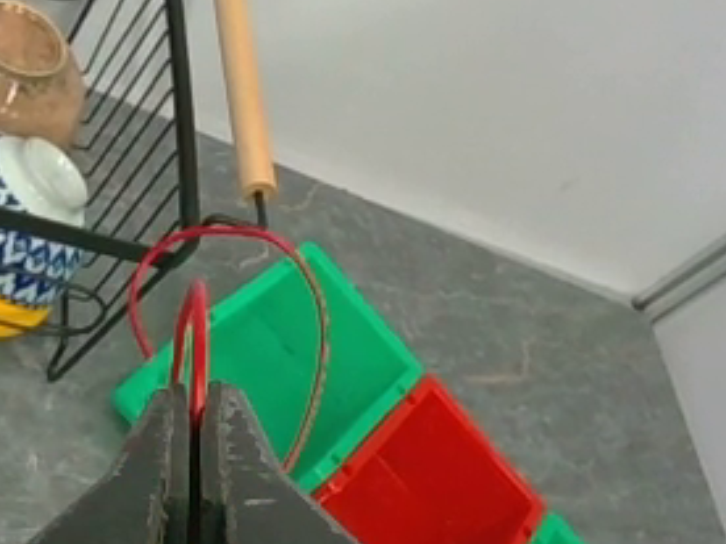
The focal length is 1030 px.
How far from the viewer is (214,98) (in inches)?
32.65

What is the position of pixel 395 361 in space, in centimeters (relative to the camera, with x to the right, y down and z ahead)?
(2.0, 6.0, 70.3)

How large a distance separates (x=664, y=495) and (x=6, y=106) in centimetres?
66.0

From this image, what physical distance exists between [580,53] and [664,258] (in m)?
0.32

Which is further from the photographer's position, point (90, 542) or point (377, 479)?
point (377, 479)

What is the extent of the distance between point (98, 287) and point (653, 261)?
26.55 inches

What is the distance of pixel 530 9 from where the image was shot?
0.82 meters

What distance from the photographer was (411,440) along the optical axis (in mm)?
724

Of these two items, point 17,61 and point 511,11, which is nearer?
point 17,61

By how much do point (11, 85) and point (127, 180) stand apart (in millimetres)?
138

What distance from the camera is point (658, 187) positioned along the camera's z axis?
3.335ft

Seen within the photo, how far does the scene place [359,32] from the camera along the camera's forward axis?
809mm

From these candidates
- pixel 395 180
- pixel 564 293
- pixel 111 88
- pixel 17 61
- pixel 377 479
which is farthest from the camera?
pixel 564 293

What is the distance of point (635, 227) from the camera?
1059 mm

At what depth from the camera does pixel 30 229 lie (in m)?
0.47

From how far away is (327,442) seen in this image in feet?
2.19

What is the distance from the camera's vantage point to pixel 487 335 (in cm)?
92.3

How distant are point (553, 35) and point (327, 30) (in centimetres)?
18.2

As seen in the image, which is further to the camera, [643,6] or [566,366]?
[566,366]

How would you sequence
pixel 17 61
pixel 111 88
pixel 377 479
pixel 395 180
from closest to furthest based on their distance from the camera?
pixel 17 61, pixel 377 479, pixel 111 88, pixel 395 180

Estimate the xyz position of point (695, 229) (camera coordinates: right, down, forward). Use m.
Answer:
(0.325, -0.042, 1.079)

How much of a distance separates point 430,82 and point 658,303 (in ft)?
1.39

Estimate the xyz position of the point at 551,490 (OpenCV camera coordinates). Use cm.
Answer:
(14.8, 17.5, 85.3)
